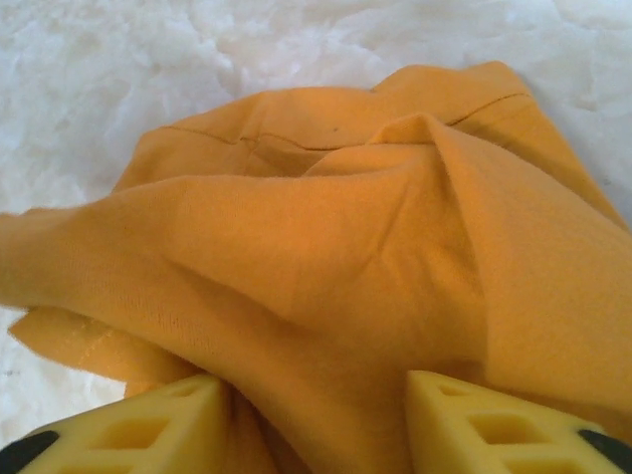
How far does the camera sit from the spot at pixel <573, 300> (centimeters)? About 8.0 centimeters
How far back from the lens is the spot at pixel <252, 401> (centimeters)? About 8.7 centimeters
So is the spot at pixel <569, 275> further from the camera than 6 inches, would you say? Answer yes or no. No
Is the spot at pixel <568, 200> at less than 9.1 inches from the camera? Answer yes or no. Yes
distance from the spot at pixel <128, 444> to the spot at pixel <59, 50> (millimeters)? About 338 millimeters
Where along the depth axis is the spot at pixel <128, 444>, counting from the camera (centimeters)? About 7.2 centimeters
